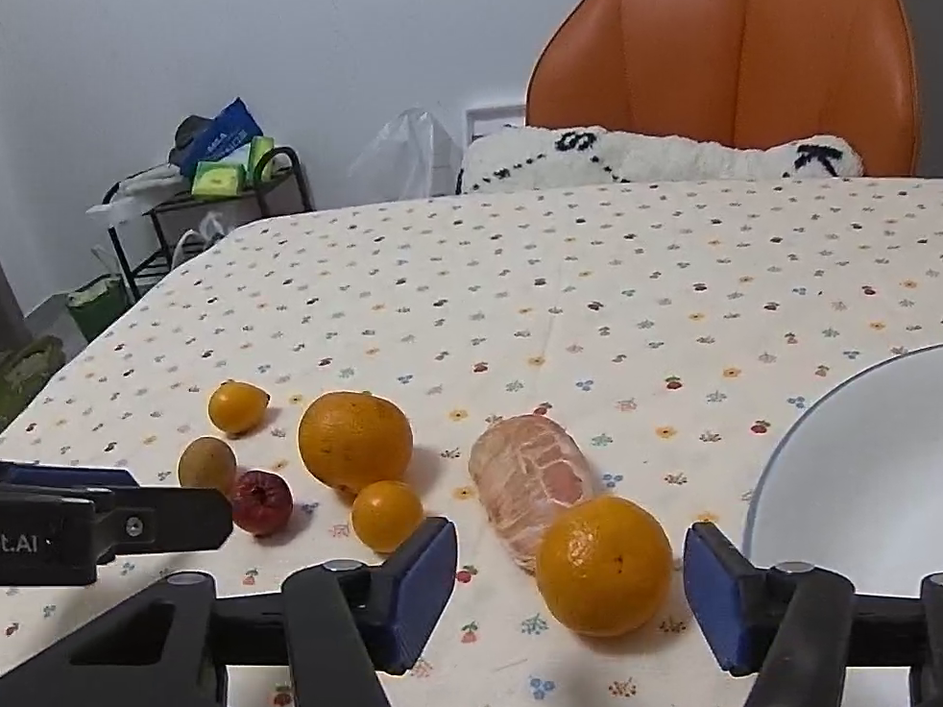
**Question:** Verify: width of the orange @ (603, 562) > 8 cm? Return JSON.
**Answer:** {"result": false}

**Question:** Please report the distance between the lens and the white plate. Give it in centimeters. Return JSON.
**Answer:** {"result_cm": 22.1}

